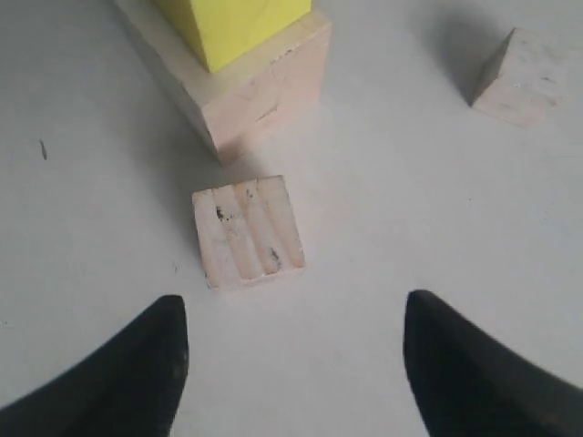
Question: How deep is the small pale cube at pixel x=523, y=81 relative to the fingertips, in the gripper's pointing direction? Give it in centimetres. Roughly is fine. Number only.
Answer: 17

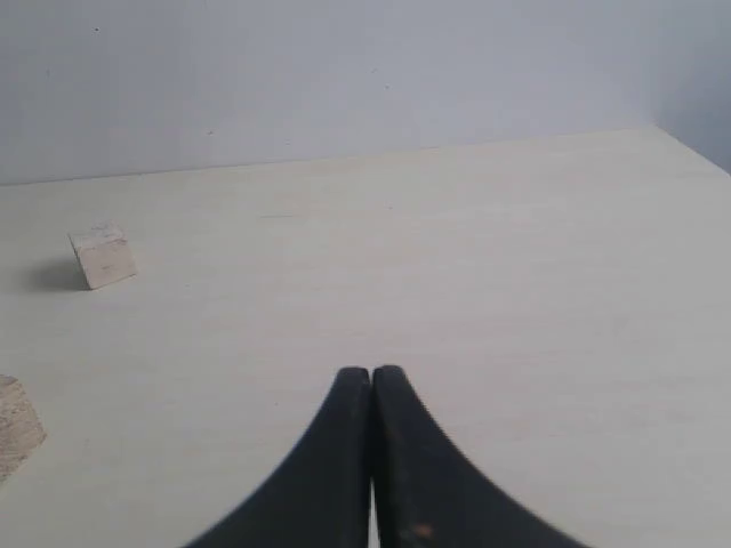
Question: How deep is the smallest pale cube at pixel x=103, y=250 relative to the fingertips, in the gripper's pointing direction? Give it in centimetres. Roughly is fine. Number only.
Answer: 35

